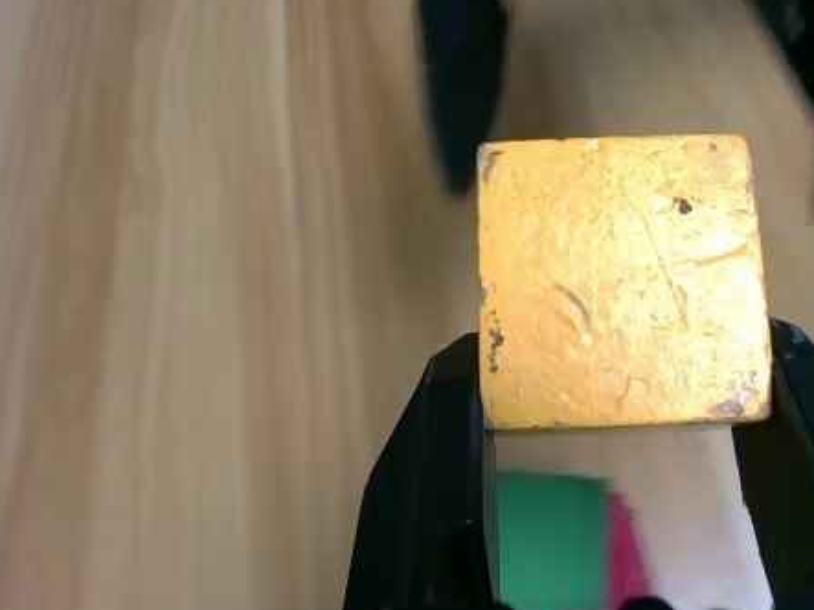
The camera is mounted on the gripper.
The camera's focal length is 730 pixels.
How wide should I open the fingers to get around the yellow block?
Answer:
4.1cm.
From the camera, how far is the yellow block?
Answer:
10.7cm.
